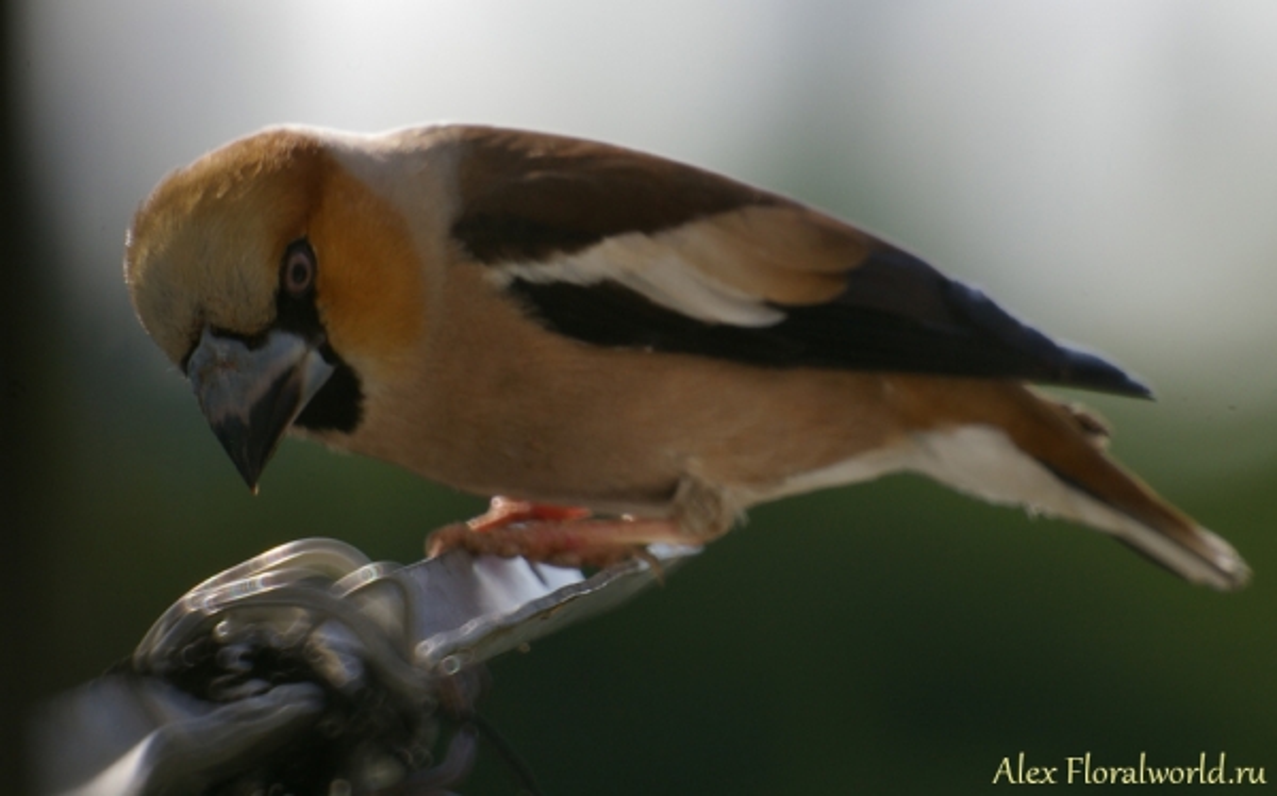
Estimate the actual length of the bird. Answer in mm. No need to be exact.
153

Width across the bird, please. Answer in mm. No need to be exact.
54

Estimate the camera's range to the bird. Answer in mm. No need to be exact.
261

